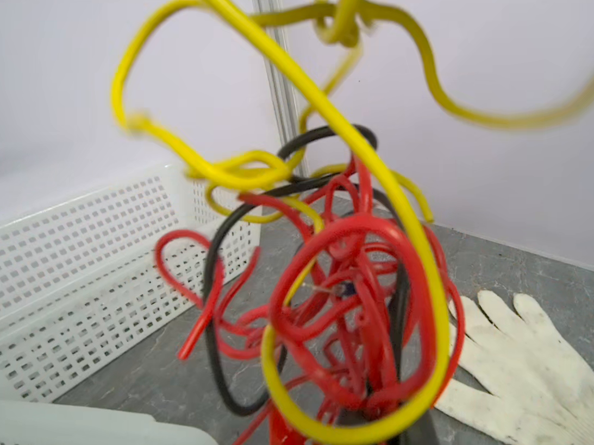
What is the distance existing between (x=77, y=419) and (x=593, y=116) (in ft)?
1.804

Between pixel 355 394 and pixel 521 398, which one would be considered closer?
pixel 355 394

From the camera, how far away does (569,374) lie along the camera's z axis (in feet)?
0.940

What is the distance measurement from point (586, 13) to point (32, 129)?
69.1 cm

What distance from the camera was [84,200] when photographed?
59.5 cm

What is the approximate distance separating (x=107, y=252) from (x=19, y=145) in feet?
0.540

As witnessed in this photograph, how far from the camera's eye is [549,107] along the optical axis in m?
0.409

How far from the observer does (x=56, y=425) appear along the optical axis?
0.258 metres

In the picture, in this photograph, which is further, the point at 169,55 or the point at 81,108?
the point at 169,55

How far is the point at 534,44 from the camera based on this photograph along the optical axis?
0.395 m

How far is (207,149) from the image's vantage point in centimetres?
70.9

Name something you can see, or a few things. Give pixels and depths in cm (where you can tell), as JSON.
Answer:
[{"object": "cables", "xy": [344, 276]}, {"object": "white glove", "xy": [526, 376], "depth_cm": 29.9}]

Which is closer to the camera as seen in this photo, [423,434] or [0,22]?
[423,434]

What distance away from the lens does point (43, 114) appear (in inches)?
21.73

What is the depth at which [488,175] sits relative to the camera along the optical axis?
510mm

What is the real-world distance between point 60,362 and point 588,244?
625 millimetres

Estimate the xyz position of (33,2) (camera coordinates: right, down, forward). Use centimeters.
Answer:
(-30.8, -25.1, 51.2)

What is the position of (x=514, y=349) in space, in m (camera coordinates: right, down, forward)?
(0.210, 0.116, 0.323)
